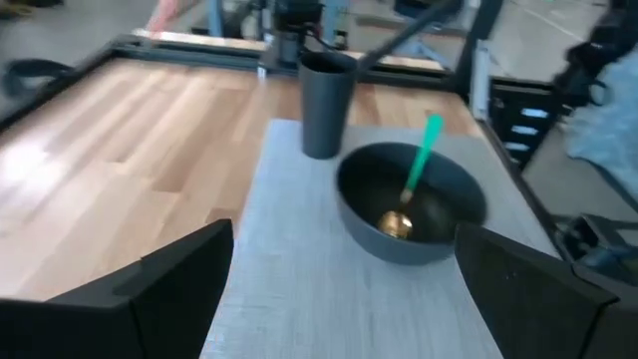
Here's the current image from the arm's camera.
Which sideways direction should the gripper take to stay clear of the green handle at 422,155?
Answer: Left.
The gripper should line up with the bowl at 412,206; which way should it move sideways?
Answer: Right.
